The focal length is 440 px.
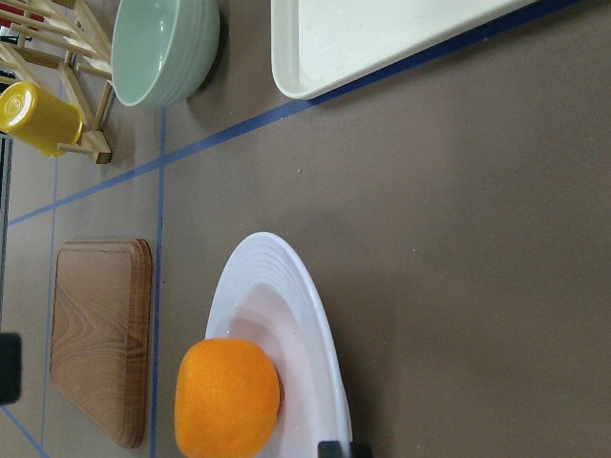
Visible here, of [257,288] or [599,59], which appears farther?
[257,288]

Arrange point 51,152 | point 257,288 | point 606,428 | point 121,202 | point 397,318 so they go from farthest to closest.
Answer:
point 51,152, point 121,202, point 257,288, point 397,318, point 606,428

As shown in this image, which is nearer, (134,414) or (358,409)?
(358,409)

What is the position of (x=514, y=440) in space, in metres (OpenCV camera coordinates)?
(0.087, 0.089, 0.184)

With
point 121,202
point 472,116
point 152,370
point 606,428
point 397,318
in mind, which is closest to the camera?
point 606,428

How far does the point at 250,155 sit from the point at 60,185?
1.695 ft

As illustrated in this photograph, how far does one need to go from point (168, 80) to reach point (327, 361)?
0.875ft

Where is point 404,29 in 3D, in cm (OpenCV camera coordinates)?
(5.3, -10.7, 23.7)

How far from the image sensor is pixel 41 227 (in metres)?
0.782

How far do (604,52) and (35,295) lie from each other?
87.9 cm

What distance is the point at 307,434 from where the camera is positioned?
0.229 metres

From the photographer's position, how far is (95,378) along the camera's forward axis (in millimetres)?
505

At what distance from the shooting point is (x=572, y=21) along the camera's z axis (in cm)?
18.0

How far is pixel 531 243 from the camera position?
18.6 cm

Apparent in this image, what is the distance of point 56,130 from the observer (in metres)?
0.536

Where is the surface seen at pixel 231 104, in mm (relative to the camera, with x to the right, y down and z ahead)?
(-61, -101, 362)

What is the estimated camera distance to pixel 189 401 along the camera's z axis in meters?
0.219

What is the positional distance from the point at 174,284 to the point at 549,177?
33.3 centimetres

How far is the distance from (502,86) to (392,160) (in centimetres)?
6.5

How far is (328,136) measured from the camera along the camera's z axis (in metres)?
0.278

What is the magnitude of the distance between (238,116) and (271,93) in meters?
0.043

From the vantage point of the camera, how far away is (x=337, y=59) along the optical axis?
0.896ft

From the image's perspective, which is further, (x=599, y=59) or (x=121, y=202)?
(x=121, y=202)
